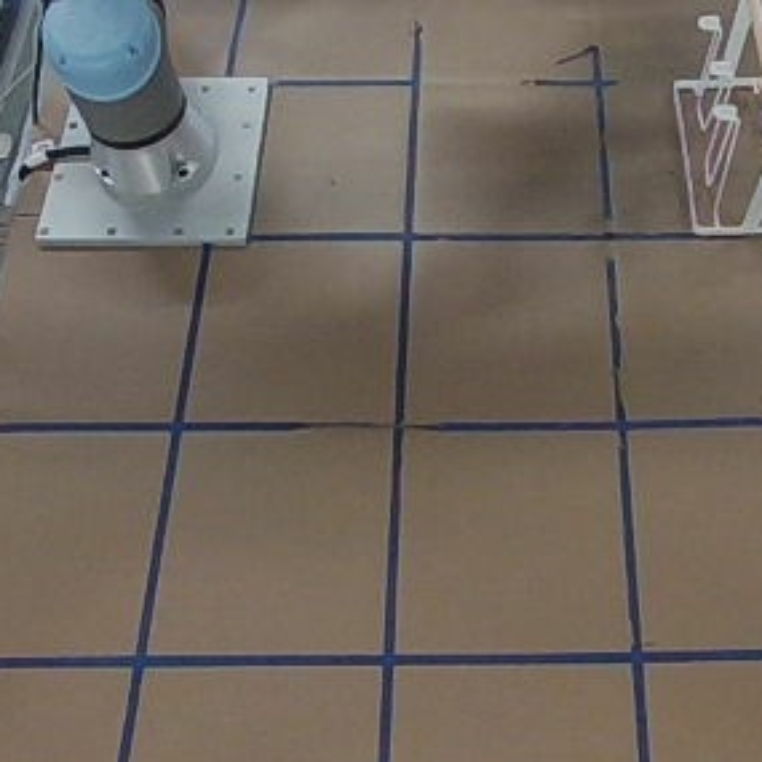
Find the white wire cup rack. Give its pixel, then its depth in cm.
(739, 183), 120.2 cm
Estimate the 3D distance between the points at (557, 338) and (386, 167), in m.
0.315
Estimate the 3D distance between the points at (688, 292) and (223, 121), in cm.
61.4
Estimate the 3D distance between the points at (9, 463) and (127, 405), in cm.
13.0
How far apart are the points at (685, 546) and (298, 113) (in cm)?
71.6
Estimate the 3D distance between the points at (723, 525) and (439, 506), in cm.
29.0
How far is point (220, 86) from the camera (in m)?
1.284
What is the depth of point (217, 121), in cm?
122.1
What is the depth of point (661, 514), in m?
1.009
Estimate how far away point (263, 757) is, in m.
0.907
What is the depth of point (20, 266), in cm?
116.0
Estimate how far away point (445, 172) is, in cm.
122.6
